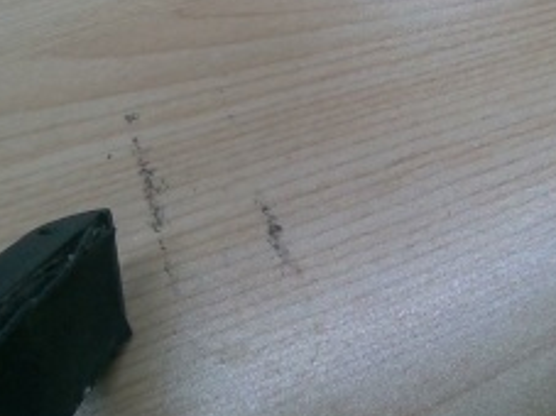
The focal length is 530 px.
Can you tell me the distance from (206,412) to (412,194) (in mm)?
56

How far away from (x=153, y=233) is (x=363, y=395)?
0.05 metres

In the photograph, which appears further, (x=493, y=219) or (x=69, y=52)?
(x=69, y=52)

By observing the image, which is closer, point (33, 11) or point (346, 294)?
point (346, 294)

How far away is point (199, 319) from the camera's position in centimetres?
10.0

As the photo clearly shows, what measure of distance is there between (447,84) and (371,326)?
0.06m

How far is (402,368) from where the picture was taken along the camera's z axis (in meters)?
0.09

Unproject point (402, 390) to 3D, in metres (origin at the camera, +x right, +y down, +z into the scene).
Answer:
(0.022, 0.031, 0.090)

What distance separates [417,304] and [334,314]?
1.5cm

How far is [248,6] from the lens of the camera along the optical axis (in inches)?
5.24

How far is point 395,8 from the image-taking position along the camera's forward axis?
0.13 meters

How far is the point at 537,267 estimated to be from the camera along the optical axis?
3.82 inches

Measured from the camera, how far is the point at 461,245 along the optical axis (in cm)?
10.0

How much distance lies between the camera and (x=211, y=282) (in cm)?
10.3

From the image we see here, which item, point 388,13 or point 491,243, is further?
point 388,13

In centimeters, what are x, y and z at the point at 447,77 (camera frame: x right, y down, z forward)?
(3.9, -3.0, 11.8)

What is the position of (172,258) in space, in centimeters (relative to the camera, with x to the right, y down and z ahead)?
(-2.0, 1.0, 10.6)

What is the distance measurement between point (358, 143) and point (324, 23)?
0.04 metres

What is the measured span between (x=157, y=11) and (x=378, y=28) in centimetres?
5.5

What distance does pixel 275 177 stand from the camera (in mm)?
111

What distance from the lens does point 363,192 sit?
4.24 inches
